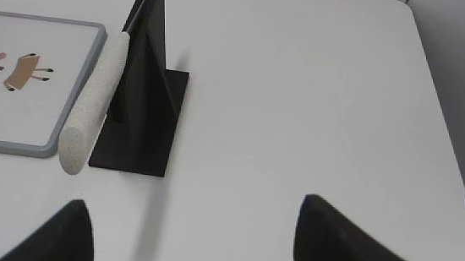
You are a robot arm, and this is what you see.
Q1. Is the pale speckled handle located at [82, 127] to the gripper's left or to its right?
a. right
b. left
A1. b

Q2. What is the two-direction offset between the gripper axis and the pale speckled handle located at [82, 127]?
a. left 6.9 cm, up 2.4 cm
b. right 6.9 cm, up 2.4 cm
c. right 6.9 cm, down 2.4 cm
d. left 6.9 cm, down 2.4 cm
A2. d

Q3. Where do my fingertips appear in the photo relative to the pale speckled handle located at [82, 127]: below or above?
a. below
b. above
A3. a

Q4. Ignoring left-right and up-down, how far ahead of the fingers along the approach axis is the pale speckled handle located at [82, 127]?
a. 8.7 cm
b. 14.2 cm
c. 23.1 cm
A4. b

